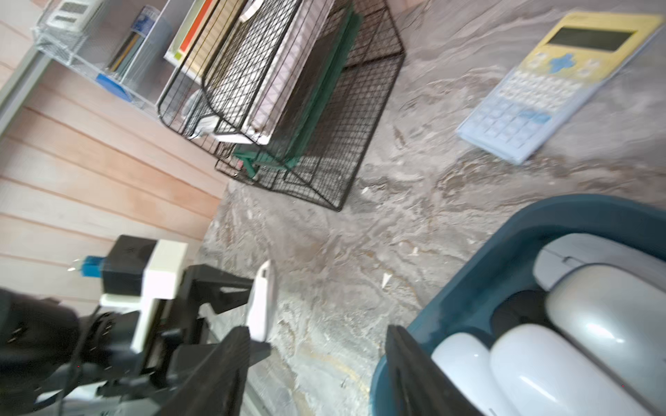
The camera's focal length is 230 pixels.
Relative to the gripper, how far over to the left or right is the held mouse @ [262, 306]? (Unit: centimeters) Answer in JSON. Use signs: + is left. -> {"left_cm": 5.2}
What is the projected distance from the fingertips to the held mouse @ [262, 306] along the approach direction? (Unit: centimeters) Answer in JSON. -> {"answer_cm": 8.3}
